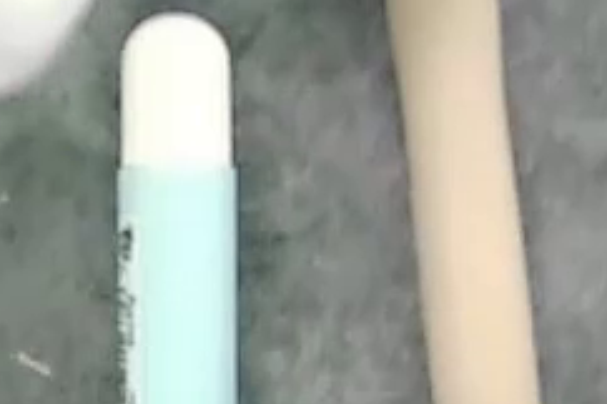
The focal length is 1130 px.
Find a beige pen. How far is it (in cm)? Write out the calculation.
Position in the image: (470, 262)
Opposite edges: (420, 286), (524, 275)
Size in pixels = √((524 - 420)² + (286 - 275)²) = 105 px
Physical size ≈ 1.1 cm
Depth = focal length × physical size / size in pixels = 1130 × 1.1 / 105 = 11.8 cm
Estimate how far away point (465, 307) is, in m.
0.117
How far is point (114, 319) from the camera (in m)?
0.121
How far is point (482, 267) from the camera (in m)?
0.116
